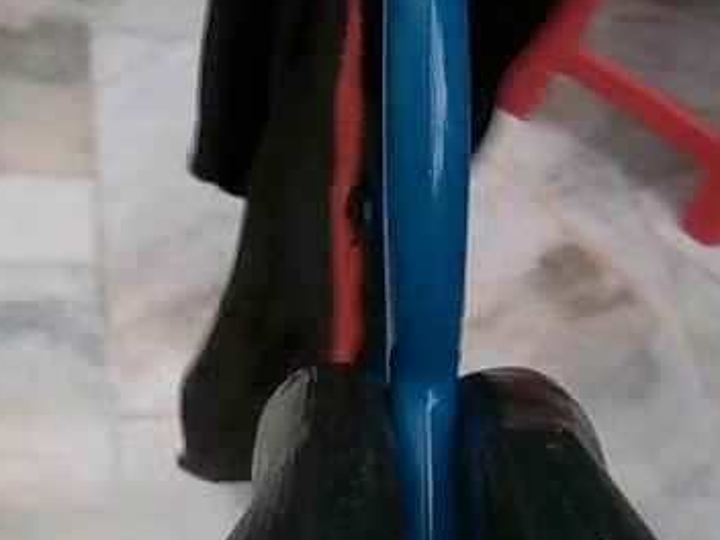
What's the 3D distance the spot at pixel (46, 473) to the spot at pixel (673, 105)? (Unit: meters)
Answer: 0.764 meters
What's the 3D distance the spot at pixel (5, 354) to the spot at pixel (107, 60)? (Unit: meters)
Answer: 0.390 meters
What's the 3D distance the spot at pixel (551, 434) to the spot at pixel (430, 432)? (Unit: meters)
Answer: 0.015 meters
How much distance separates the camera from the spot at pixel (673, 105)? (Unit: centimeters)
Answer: Maybe 91.8 centimeters.
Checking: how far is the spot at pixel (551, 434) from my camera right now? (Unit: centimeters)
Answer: I'd estimate 7.2 centimeters.
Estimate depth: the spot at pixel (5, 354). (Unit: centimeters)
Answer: The spot at pixel (5, 354) sits about 83.8 centimeters away.
